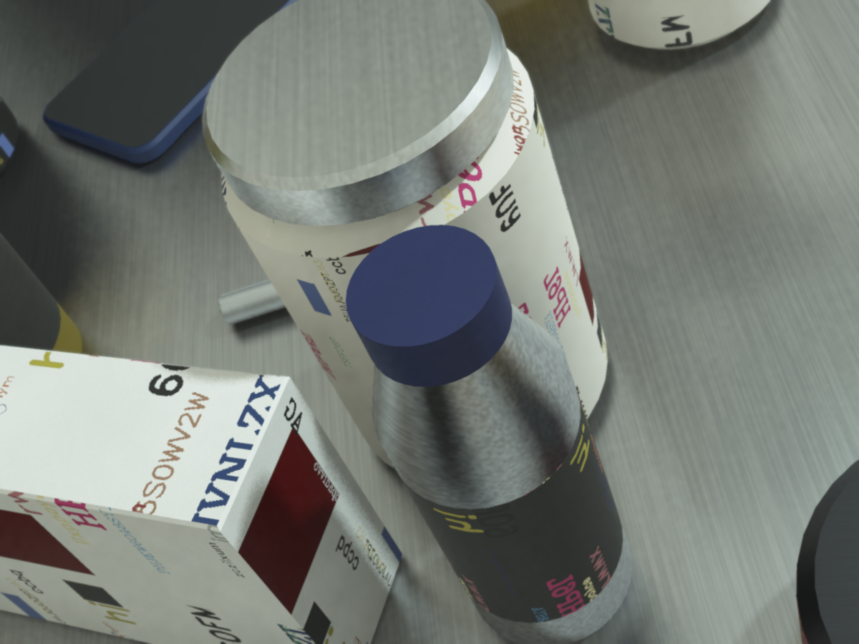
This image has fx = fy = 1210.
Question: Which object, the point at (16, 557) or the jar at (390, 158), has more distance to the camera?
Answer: the point at (16, 557)

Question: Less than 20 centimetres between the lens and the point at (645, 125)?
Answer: no

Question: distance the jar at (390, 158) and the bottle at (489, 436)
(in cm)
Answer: around 6.1 centimetres

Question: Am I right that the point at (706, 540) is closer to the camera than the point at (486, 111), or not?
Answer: no

